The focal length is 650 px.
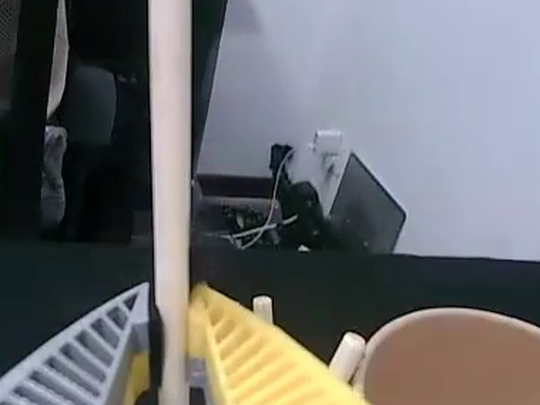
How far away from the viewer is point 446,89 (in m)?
1.149

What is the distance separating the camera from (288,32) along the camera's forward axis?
160.5 centimetres

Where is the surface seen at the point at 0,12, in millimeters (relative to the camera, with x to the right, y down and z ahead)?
(-249, -176, 575)

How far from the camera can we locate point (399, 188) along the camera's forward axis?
4.192 feet

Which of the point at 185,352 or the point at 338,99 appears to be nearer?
the point at 185,352

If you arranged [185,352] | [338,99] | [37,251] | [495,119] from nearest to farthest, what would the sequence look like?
[185,352] → [37,251] → [495,119] → [338,99]

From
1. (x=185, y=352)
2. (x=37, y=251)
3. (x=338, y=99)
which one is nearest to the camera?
(x=185, y=352)

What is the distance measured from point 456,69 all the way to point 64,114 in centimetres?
66.0

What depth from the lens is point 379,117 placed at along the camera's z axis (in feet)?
4.425

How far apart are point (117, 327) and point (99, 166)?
80.6cm

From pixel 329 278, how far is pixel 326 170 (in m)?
1.077

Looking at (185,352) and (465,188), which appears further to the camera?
(465,188)

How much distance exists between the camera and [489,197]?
3.437 feet

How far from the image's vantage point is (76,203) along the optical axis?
84.5cm

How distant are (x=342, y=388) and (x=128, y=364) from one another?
0.035 meters

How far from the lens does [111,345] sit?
11.0 cm

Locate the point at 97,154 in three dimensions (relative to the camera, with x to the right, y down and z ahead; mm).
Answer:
(-228, -63, 840)

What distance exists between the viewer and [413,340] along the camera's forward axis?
0.640ft

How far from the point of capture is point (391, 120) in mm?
1314

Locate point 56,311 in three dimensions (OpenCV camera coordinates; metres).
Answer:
(-0.135, 0.069, 0.402)

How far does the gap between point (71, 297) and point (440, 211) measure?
856mm

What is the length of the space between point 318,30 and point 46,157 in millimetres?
1002
